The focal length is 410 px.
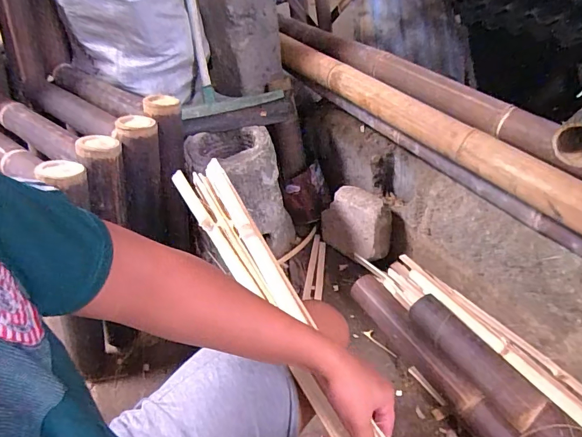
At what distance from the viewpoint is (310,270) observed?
1140 mm

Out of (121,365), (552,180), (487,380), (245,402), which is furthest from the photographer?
(121,365)

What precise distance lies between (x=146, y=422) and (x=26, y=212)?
0.310 m

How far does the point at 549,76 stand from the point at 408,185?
0.708 metres

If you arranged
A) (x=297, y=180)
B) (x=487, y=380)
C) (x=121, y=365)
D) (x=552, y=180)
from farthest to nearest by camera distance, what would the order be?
(x=297, y=180) > (x=121, y=365) > (x=487, y=380) > (x=552, y=180)

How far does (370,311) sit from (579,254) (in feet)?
1.466

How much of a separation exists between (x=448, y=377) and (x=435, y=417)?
92 millimetres

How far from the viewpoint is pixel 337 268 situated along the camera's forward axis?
112.3cm

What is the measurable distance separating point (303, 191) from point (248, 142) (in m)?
0.214

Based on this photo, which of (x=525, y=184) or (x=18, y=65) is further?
(x=18, y=65)

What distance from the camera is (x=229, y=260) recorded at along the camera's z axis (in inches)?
24.57

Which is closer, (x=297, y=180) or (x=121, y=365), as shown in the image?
(x=121, y=365)

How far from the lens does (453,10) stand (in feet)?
4.418

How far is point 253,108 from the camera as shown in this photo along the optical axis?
40.70 inches

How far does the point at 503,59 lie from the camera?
1.346 m

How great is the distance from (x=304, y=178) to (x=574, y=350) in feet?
2.304

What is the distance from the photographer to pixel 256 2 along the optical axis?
962mm

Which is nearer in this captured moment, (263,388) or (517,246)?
(263,388)

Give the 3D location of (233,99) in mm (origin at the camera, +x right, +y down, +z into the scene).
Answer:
(-148, -304, 1042)

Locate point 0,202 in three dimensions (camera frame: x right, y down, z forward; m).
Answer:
(-0.212, -0.012, 0.298)

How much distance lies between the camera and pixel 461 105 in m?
0.814

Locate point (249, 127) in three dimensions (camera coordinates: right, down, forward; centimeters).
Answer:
(-10.1, -22.4, 100.1)

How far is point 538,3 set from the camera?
1.205 m
